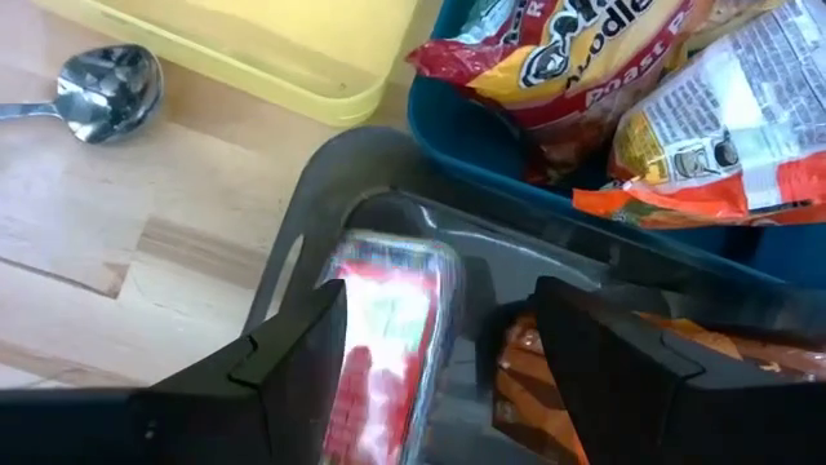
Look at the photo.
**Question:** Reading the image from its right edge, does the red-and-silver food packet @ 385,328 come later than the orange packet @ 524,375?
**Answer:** yes

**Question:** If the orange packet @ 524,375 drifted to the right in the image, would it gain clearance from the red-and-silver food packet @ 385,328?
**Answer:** yes

